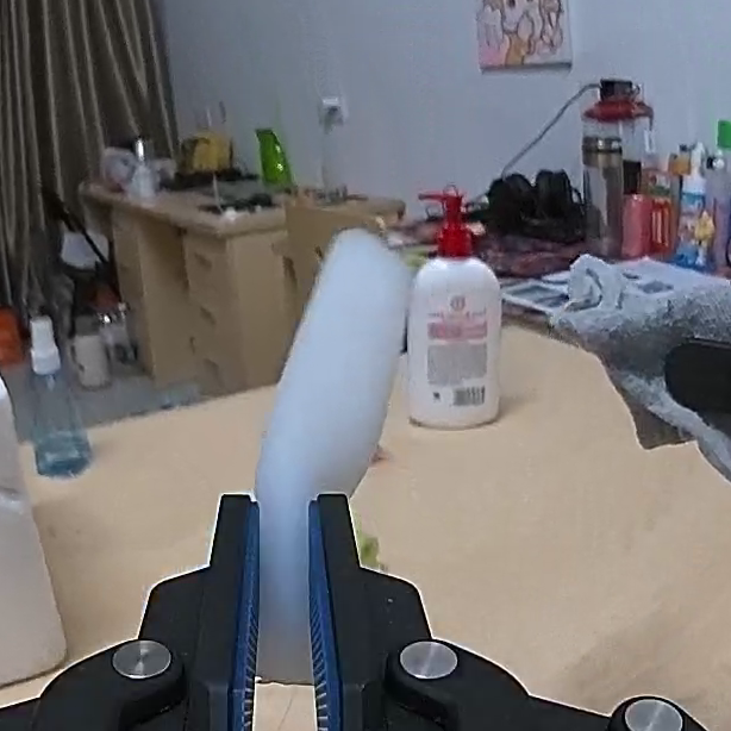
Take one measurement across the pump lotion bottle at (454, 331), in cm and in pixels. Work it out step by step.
True size ≈ 20.0 cm
Edge pixels: (454, 191), (454, 429)
Apparent size = 429 − 191 = 238 px
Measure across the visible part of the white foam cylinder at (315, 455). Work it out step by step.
True size ≈ 1.9 cm
Edge pixels: (263, 441), (364, 469)
Apparent size = √((364 − 263)² + (469 − 441)²) = 105 px
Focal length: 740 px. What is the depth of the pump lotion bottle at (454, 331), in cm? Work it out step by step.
Distance = focal length × true size / apparent size = 740 × 20.0 / 238 = 62.2 cm
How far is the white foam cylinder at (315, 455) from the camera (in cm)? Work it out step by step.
Distance = focal length × true size / apparent size = 740 × 1.9 / 105 = 13.4 cm
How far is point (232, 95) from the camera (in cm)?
299.2
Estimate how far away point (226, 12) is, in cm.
290.0
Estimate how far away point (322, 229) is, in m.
1.29
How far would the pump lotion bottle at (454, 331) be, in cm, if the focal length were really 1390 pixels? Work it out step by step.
Distance = focal length × true size / apparent size = 1390 × 20.0 / 238 = 116.8 cm
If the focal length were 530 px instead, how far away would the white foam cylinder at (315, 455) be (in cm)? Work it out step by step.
Distance = focal length × true size / apparent size = 530 × 1.9 / 105 = 9.6 cm
